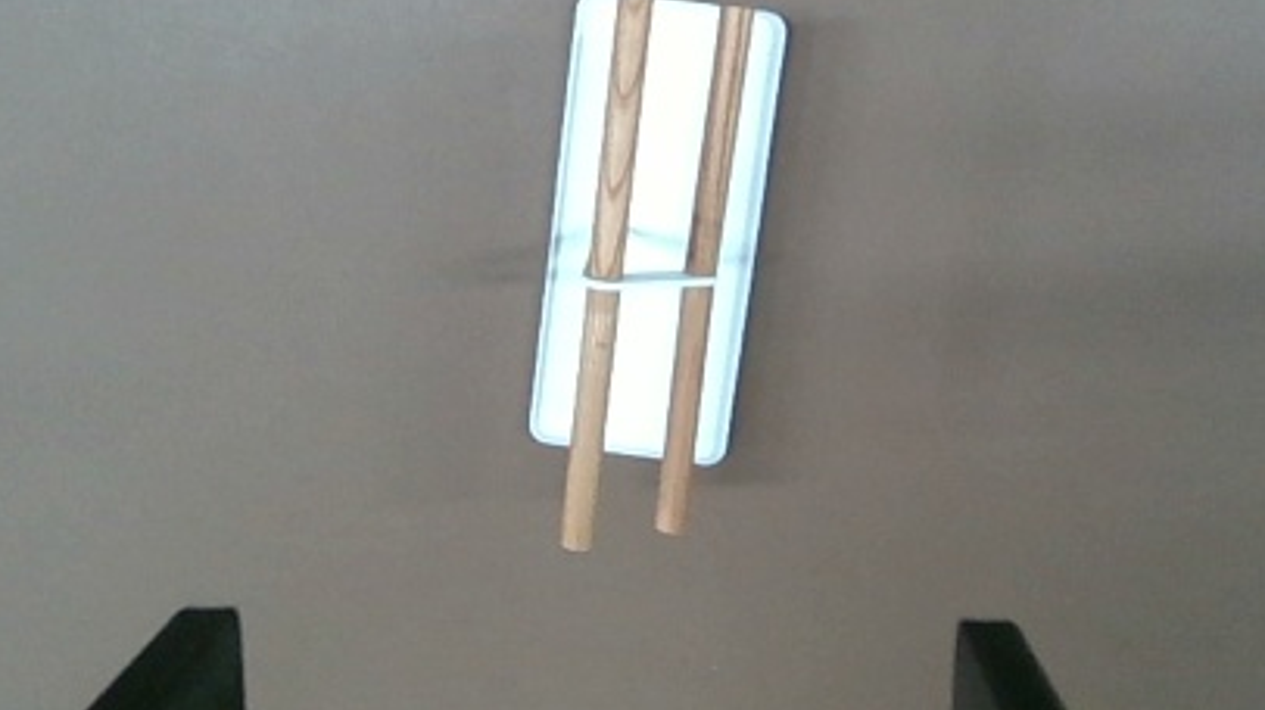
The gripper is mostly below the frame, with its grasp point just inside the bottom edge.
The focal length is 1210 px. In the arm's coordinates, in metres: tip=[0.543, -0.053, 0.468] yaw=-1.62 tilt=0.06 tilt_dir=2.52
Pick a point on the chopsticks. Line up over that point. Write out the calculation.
Chopsticks: pixel (702, 231)
Where the gripper would land: (684, 240)
Offset right in the picture ≈ 0.009 m
Offset up in the picture ≈ 0.003 m
Picture right, in the arm's axes = (cos(yaw), sin(yaw)) = (cos(-1.62), sin(-1.62)) = (-0.049, -0.999)
Picture up, in the arm's axes = (-sin(yaw), cos(yaw)) = (0.999, -0.049)
Move = offset right * picture right + offset up * picture up = 0.009 * (-0.049, -0.999) + 0.003 * (0.999, -0.049) = (0.003, -0.009) m
Goal = tip + move = (0.543, -0.053) + (0.003, -0.009) = (0.546, -0.062) m
Length of the move = sqrt(0.003^2 + (-0.009)^2) = 0.009 m
Lined up already (within 0.02 m)? 0.009 < 0.02, so yes
